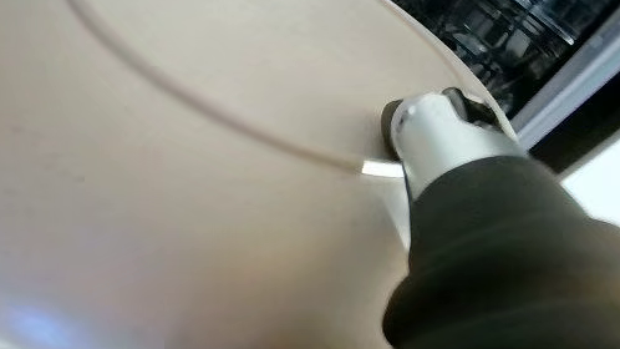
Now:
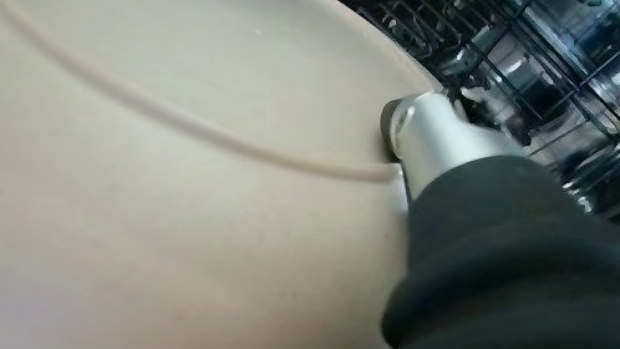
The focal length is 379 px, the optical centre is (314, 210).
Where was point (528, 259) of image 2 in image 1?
on the gripper
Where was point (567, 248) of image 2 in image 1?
on the gripper
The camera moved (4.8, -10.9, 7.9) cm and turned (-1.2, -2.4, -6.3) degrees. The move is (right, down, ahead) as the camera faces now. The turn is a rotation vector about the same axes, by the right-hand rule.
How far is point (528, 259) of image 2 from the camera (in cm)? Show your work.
Match in image 1: it moves with the camera, so can't triangulate
Depth by eye ≈ 5.1 cm
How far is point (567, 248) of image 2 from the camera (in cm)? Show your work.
Match in image 1: it moves with the camera, so can't triangulate
Depth by eye ≈ 5.2 cm
